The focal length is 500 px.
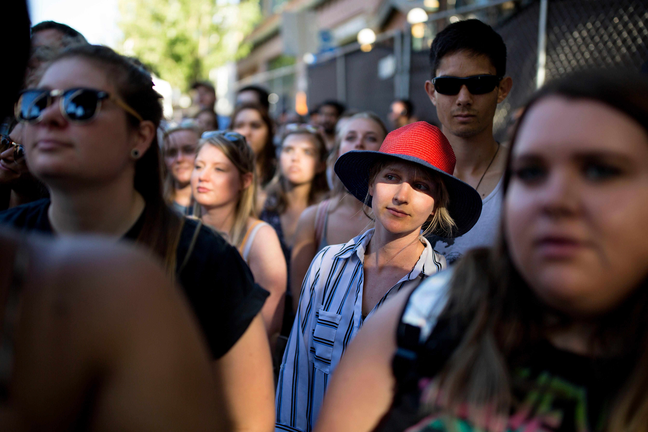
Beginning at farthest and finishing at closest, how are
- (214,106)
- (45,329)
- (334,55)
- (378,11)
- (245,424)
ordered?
(378,11) > (334,55) > (214,106) > (245,424) > (45,329)

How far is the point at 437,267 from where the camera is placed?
2.49 m

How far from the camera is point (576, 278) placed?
3.37 ft

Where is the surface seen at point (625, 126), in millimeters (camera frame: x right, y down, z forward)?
(649, -192, 1076)

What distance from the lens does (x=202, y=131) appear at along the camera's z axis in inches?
209

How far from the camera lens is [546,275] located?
1.05 meters

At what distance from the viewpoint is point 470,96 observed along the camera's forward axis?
300cm

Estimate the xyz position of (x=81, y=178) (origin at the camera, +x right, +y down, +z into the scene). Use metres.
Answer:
(-0.74, -0.12, 1.53)

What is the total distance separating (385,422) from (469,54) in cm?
244

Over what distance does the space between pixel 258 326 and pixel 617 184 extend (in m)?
1.13

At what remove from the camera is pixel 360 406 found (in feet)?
4.38

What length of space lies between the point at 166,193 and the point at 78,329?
1290mm

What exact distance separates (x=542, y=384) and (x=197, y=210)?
3.12 metres

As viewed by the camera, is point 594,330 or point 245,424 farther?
point 245,424

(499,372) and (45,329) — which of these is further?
(499,372)

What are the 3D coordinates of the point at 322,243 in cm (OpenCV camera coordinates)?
(-1, 20, 364)

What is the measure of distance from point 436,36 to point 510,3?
349 centimetres

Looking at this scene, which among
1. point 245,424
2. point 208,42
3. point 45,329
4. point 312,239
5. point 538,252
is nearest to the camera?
point 45,329

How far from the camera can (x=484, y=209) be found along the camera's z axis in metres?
2.82

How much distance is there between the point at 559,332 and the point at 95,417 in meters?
0.99

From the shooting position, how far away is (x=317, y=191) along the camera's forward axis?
4973mm

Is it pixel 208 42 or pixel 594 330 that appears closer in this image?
pixel 594 330

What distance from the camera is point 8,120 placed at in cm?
266
